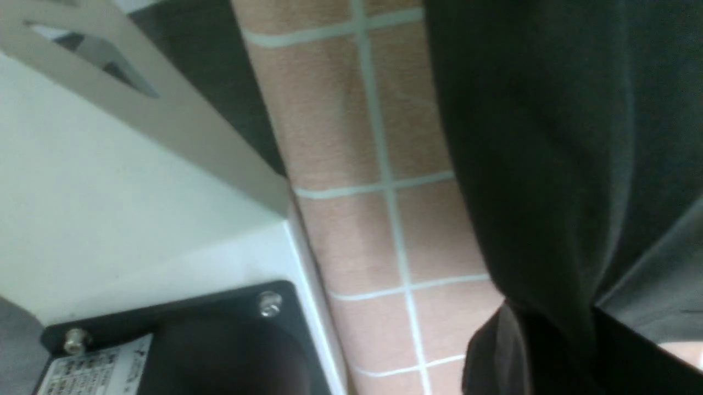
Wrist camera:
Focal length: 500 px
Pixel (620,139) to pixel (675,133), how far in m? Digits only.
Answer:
0.019
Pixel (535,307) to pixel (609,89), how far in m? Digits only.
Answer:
0.081
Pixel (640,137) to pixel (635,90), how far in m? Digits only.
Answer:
0.017
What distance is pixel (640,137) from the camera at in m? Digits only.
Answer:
0.159
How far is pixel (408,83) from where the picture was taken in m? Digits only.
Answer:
0.154
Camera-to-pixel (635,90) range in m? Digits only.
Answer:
0.151
